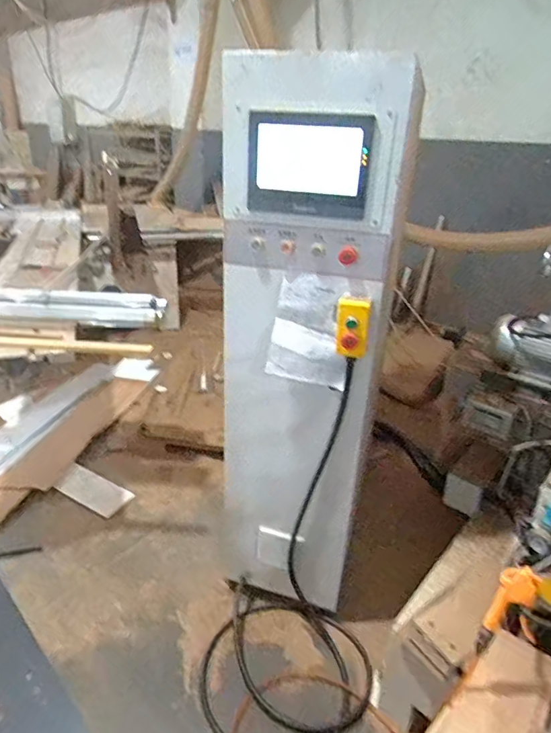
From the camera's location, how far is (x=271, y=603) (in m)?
1.626

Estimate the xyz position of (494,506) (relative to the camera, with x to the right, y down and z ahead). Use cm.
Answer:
(73.7, 47.1, 163.1)

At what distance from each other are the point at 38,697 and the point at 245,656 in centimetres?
78.1

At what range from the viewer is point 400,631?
1181 millimetres

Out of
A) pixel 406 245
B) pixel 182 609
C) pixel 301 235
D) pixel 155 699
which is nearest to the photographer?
pixel 301 235

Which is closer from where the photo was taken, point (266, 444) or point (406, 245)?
point (266, 444)

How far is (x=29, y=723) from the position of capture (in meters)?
0.809

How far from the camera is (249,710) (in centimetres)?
137.3

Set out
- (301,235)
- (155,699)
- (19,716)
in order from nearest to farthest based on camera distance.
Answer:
(19,716), (301,235), (155,699)

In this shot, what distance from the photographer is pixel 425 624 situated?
115.1cm

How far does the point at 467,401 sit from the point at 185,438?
1330 millimetres

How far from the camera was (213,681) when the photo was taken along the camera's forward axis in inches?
56.29

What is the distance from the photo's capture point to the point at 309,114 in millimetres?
1046

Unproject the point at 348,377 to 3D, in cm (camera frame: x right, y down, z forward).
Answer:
(18.3, 2.6, 121.2)

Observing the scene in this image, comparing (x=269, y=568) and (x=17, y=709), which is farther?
(x=269, y=568)

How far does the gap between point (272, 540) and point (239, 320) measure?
74.2 centimetres

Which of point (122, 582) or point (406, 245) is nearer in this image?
point (122, 582)

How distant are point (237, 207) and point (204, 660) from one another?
1.330 m

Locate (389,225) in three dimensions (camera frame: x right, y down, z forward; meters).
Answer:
(0.240, -0.300, 1.007)

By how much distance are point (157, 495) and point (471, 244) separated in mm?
1991

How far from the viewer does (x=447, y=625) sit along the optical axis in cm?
113.5

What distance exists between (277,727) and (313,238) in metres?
1.310

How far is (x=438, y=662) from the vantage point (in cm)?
112.9
